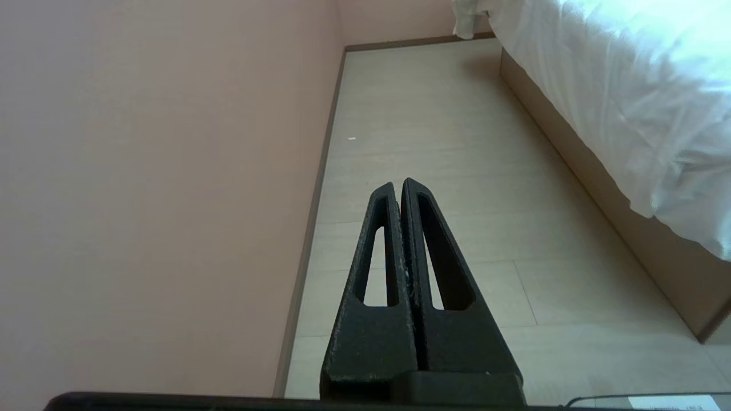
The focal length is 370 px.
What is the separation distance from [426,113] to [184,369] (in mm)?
1447

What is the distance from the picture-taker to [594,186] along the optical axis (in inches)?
43.26

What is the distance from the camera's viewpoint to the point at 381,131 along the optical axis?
5.126 ft

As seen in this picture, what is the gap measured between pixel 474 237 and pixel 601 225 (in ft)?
1.173

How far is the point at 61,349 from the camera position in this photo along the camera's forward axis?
28.0 centimetres

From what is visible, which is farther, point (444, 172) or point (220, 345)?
point (444, 172)

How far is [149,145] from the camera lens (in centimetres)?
40.3

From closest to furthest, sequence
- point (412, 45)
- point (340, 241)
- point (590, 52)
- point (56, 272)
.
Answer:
point (56, 272) < point (590, 52) < point (340, 241) < point (412, 45)

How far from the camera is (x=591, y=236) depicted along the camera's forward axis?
1.012 meters

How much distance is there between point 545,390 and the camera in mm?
721

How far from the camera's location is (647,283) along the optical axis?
880 millimetres

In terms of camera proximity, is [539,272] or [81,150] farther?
[539,272]

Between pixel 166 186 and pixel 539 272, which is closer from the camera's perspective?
pixel 166 186

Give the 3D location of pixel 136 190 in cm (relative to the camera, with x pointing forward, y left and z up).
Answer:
(37.7, 23.4, 2.2)

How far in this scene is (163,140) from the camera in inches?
16.81

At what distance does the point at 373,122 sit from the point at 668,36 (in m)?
1.133

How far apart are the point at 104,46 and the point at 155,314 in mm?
268

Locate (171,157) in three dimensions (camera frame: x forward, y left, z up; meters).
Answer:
(0.440, 0.232, 0.064)

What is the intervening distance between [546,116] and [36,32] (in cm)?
144.3

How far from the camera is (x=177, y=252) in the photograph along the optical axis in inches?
17.31

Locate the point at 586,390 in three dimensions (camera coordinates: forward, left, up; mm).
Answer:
(712, -426, -346)

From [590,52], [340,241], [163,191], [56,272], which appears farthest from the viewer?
[340,241]

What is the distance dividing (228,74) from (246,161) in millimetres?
149
